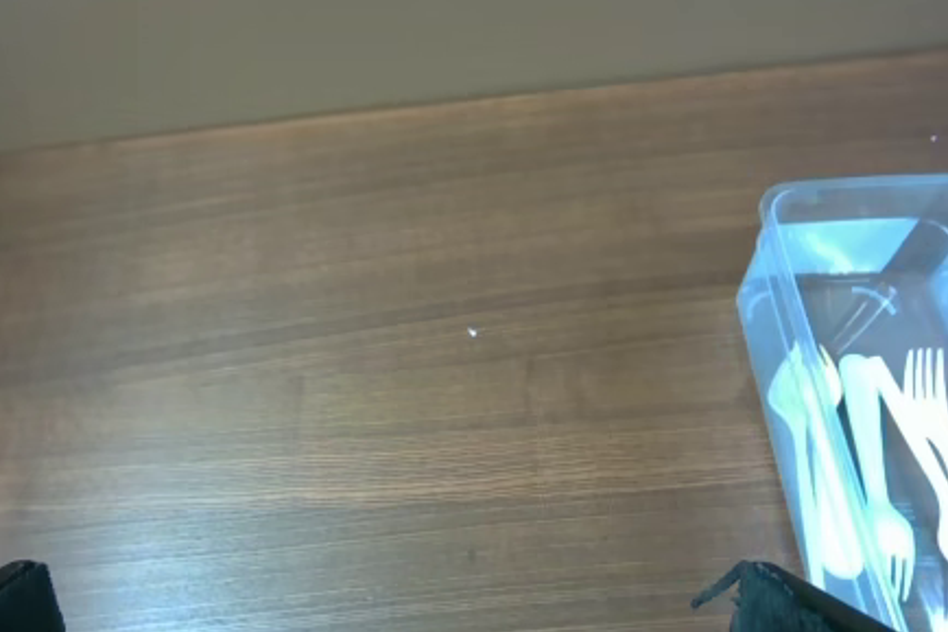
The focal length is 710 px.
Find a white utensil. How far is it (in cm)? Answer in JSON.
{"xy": [894, 541], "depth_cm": 41.5}
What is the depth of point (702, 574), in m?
0.427
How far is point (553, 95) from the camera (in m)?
0.652
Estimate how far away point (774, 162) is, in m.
0.582
